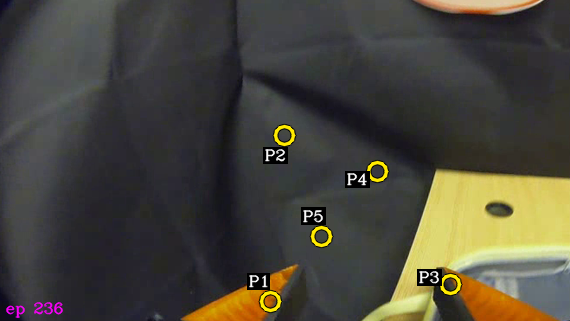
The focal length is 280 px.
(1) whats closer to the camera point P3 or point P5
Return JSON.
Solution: {"answer": "point P3"}
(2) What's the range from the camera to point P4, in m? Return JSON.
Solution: {"answer_m": 0.545}
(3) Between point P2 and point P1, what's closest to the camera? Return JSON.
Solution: {"answer": "point P1"}
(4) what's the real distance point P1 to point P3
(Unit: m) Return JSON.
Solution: {"answer_m": 0.088}
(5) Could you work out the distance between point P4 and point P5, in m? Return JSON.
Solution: {"answer_m": 0.215}
